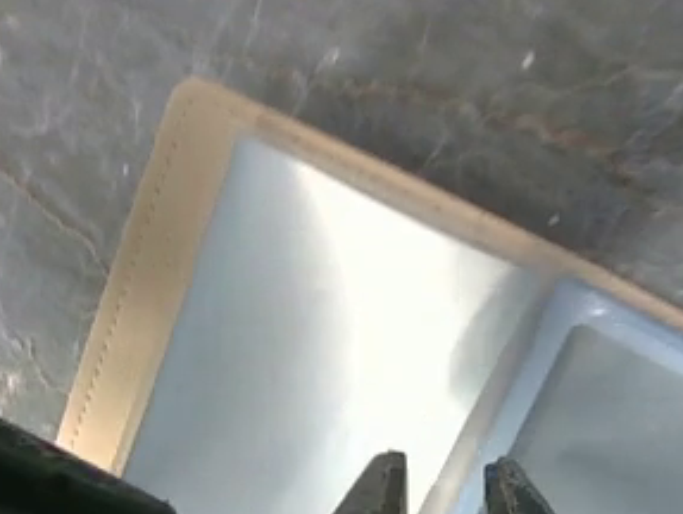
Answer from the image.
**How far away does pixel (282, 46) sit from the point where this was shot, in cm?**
Around 19.5 centimeters.

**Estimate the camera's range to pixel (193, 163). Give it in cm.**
The camera is 20.6 centimeters from pixel (193, 163).

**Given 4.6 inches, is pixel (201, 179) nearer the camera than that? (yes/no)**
No.

